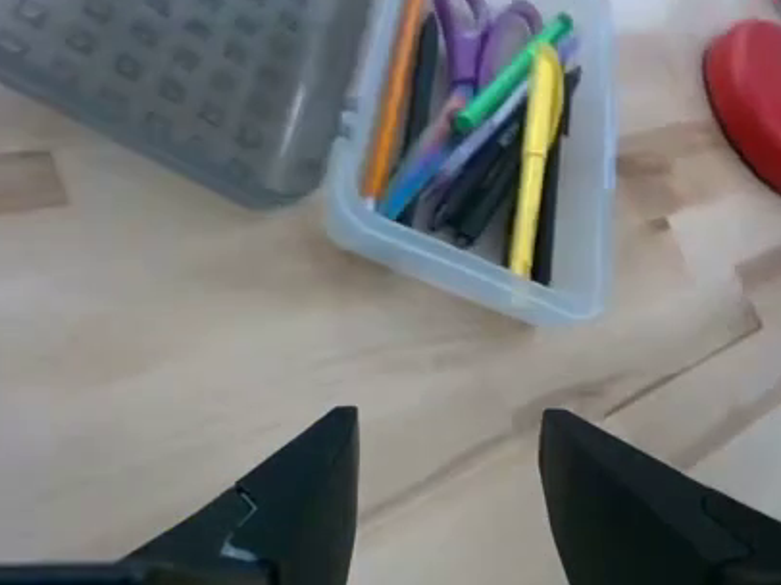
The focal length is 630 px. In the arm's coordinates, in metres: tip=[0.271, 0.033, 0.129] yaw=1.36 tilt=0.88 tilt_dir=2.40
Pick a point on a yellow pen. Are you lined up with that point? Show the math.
Yellow pen: pixel (545, 110)
Going straight down, the gripper lands at: (227, 499)
Gap right in the image ≈ 0.123 m
Gap up in the image ≈ 0.185 m
Image right, in the arm's axes = (cos(yaw), sin(yaw)) = (cos(1.36), sin(1.36)) = (0.209, 0.978)
Image up, in the arm's axes = (-sin(yaw), cos(yaw)) = (-0.978, 0.209)
Move = gap right × image right + gap up × image up = 0.123 × (0.209, 0.978) + 0.185 × (-0.978, 0.209) = (-0.155, 0.159) m
New position = tip + move = (0.271, 0.033) + (-0.155, 0.159) = (0.116, 0.192) m
Length of the move = √((-0.155)² + 0.159²) = 0.222 m
Lined up (within 0.02 m)? 0.222 ≥ 0.02, so no
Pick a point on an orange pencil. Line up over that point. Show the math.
Orange pencil: pixel (377, 172)
Going straight down, the gripper lands at: (227, 499)
Gap right in the image ≈ 0.049 m
Gap up in the image ≈ 0.141 m
Image right, in the arm's axes = (cos(yaw), sin(yaw)) = (cos(1.36), sin(1.36)) = (0.209, 0.978)
Image up, in the arm's axes = (-sin(yaw), cos(yaw)) = (-0.978, 0.209)
Move = gap right × image right + gap up × image up = 0.049 × (0.209, 0.978) + 0.141 × (-0.978, 0.209) = (-0.128, 0.077) m
New position = tip + move = (0.271, 0.033) + (-0.128, 0.077) = (0.143, 0.110) m
Length of the move = √((-0.128)² + 0.077²) = 0.149 m
Lined up before moving (within 0.02 m)? 0.149 ≥ 0.02, so no
